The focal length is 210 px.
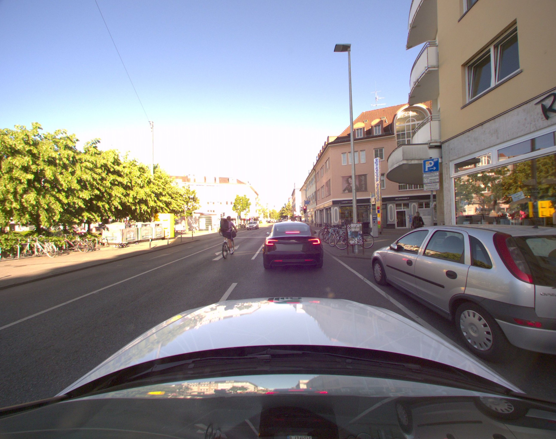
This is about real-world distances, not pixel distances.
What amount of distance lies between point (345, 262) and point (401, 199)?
2136cm

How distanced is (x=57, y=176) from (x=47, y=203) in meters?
1.55

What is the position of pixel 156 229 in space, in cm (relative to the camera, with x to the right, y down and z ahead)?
(-1070, 94, 1775)

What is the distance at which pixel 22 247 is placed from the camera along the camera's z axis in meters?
10.1

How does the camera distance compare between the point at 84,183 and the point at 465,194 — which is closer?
the point at 465,194

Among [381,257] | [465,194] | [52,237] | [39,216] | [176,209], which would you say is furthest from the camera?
[176,209]

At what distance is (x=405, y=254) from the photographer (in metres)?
3.71

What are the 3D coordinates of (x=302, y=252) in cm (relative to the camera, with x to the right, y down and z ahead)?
(57, 93, 579)

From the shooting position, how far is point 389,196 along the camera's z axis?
2488 centimetres

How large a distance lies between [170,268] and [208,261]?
1398mm

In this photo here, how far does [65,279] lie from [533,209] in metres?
13.6

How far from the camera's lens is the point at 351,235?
8.57 m

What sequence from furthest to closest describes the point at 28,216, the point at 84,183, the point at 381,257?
the point at 84,183, the point at 28,216, the point at 381,257

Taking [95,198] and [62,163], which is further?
[95,198]

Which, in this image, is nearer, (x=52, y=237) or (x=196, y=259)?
(x=196, y=259)

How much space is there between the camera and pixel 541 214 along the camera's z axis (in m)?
5.41

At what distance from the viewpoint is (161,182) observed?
782 inches

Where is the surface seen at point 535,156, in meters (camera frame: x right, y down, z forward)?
(6.69, -1.60, 5.49)

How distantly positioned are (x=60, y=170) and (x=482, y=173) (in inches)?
810

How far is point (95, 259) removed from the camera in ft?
32.3

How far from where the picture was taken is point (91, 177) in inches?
472

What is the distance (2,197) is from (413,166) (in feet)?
59.2

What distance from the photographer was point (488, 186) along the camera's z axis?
8.20 meters
